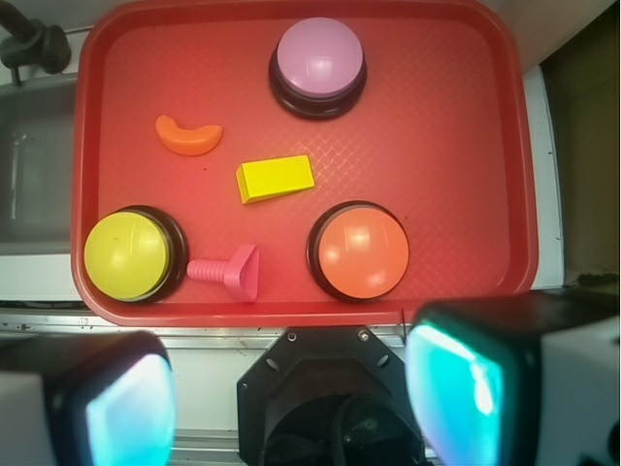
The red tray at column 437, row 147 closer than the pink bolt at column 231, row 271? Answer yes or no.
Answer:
no
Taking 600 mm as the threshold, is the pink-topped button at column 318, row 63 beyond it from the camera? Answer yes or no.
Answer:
no
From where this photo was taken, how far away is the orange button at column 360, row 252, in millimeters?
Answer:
approximately 253 mm
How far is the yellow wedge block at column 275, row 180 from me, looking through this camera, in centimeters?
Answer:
approximately 27.1 cm
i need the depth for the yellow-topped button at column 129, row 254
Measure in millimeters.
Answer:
approximately 256 mm
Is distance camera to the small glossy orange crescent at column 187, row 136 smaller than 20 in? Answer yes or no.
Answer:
yes
